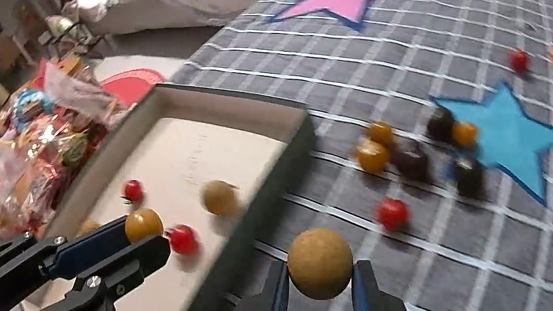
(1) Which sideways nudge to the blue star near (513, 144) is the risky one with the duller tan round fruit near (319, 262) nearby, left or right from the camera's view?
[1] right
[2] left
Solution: [2]
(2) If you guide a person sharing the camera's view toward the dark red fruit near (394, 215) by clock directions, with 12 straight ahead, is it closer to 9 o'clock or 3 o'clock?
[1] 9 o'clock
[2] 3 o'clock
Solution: [2]
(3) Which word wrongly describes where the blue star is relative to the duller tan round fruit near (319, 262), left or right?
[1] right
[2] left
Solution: [2]
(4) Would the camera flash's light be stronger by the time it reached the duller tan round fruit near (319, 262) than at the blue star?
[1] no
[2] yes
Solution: [2]
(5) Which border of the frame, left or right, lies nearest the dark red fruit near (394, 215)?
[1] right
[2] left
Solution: [1]
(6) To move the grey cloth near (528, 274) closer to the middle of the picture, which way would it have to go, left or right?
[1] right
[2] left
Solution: [2]
